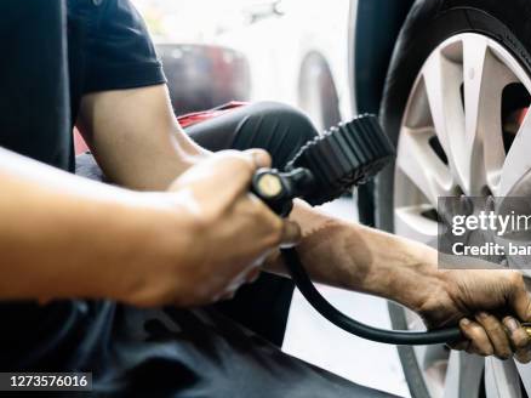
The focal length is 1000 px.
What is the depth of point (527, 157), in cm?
109.8
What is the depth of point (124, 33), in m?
1.07
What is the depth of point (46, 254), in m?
0.72
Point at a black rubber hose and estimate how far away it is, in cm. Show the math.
Position in the image: (355, 324)
Endpoints: (281, 255), (455, 341)
Span in the image = √((455 − 281)² + (341 − 255)²) = 194 px
Physical span ≈ 18.5 cm
Distance = focal length × physical span ÷ span in the image = 1000 × 18.5 ÷ 194 = 95.4 cm
